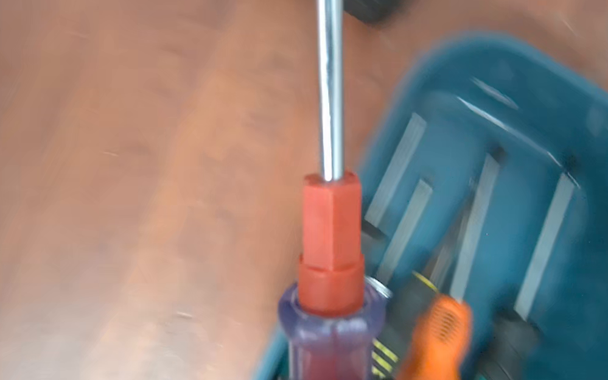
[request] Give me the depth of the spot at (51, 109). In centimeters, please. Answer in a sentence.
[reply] From the lens, the spot at (51, 109) is about 25.8 cm away.
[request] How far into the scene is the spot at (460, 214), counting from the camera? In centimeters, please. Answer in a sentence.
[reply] The z-distance from the camera to the spot at (460, 214) is 25.7 cm.
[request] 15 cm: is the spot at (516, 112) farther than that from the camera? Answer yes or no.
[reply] yes
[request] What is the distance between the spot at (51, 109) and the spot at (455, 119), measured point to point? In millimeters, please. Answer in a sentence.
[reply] A string stretched from the spot at (51, 109) to the spot at (455, 119) would measure 249 mm.
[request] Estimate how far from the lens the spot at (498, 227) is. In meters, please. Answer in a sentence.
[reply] The camera sees the spot at (498, 227) at a depth of 0.257 m.
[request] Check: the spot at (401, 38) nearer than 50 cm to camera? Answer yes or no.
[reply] yes
